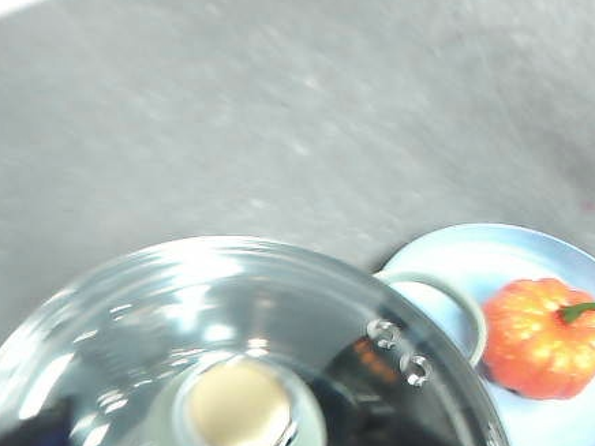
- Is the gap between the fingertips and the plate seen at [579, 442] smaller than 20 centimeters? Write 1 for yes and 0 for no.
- 0
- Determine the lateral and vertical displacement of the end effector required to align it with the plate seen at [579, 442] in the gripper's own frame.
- right 23.9 centimeters, down 16.7 centimeters
